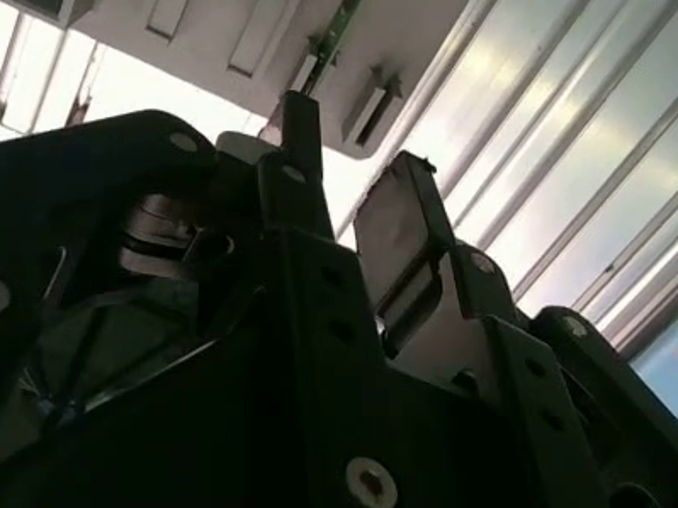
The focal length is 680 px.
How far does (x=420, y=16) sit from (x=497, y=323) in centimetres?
24.6

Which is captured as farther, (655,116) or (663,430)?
(655,116)

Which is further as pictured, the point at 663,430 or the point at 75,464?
the point at 663,430

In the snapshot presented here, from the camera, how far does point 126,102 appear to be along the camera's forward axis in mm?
348

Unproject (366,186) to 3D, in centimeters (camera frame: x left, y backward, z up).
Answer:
(-1.5, -38.2, 3.9)

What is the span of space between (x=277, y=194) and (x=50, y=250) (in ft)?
0.14

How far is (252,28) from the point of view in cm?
30.9

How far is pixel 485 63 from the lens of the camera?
1.112 ft

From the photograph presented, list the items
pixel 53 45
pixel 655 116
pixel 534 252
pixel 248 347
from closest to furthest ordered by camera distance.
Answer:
pixel 248 347 → pixel 53 45 → pixel 655 116 → pixel 534 252

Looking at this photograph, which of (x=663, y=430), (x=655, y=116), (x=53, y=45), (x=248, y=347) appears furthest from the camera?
(x=655, y=116)

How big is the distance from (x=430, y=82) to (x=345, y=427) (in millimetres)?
296

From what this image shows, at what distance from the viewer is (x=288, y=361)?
80 millimetres

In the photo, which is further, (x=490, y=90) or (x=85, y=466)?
(x=490, y=90)

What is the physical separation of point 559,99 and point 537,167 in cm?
4.1

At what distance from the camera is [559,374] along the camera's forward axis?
101mm

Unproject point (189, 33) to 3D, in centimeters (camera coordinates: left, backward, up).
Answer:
(7.3, -31.8, 10.8)

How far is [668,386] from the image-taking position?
0.43 meters

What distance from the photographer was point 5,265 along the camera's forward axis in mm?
74

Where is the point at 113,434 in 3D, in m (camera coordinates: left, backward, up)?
(0.023, -0.068, -0.018)

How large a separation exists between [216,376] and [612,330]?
0.41 m

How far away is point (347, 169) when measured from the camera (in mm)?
373

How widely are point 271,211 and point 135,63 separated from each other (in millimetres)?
262

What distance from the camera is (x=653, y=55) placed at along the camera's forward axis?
0.34 metres
